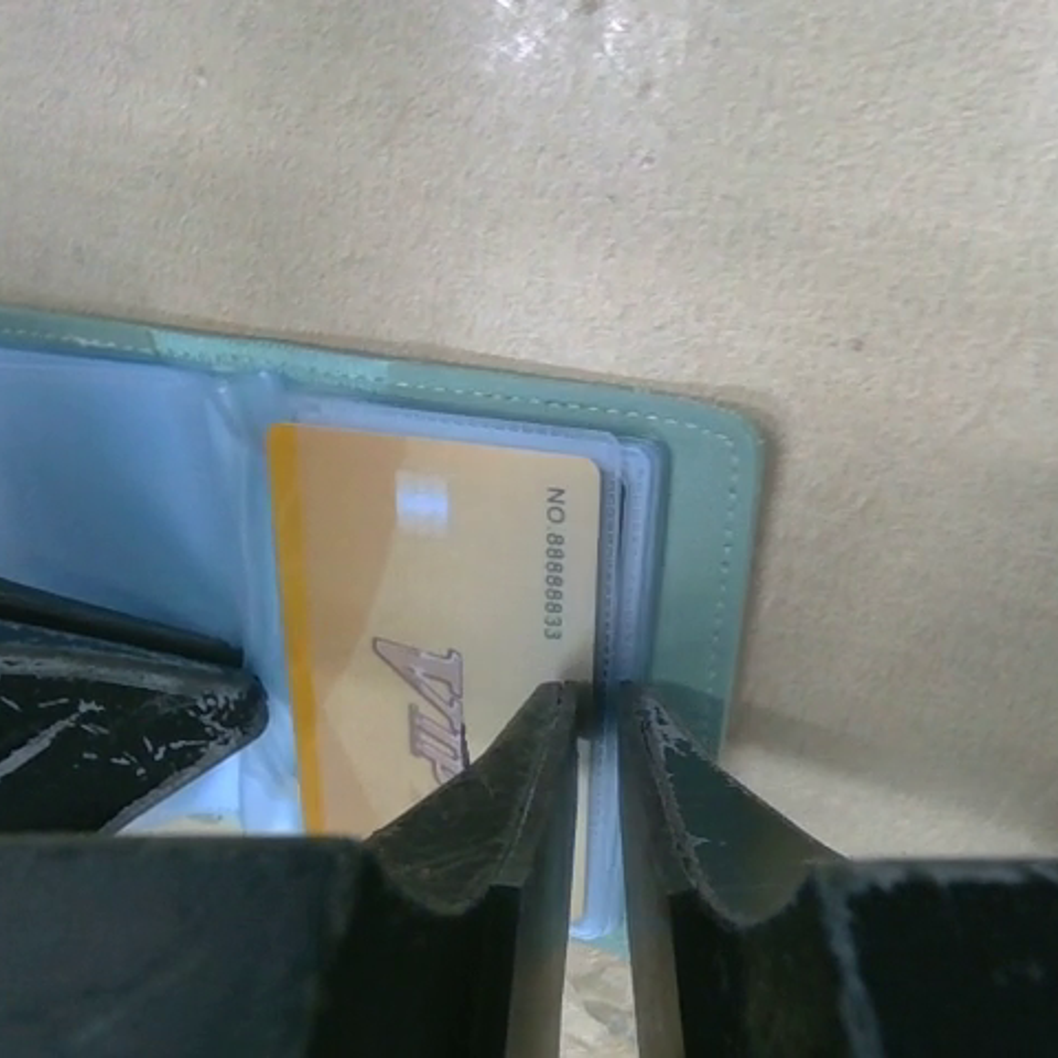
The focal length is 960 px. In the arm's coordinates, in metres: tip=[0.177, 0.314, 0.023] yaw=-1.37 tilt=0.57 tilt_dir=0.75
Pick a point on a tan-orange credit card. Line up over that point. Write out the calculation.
Tan-orange credit card: pixel (435, 530)
Where the gripper would land: (618, 676)
Error right in the image ≈ -0.029 m
Error up in the image ≈ 0.024 m
Image right, in the arm's axes = (cos(yaw), sin(yaw)) = (cos(-1.37), sin(-1.37)) = (0.199, -0.980)
Image up, in the arm's axes = (-sin(yaw), cos(yaw)) = (0.980, 0.199)
Move = error right × image right + error up × image up = -0.029 × (0.199, -0.980) + 0.024 × (0.980, 0.199) = (0.018, 0.033) m
Target = tip + move = (0.177, 0.314) + (0.018, 0.033) = (0.195, 0.347) m
Distance to move = √(0.018² + 0.033²) = 0.038 m
Lined up already (within 0.02 m)? 0.038 ≥ 0.02, so no
